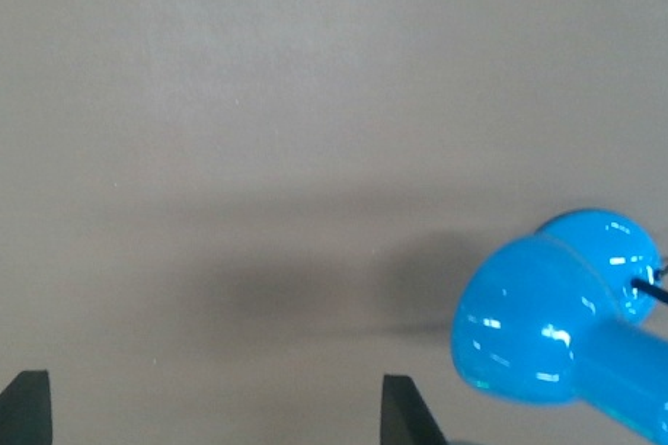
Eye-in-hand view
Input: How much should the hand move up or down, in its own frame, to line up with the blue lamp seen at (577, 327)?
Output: 4.4 centimetres down
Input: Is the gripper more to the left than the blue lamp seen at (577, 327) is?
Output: Yes
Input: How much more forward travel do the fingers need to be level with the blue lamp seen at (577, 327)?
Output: Approximately 15.8 centimetres
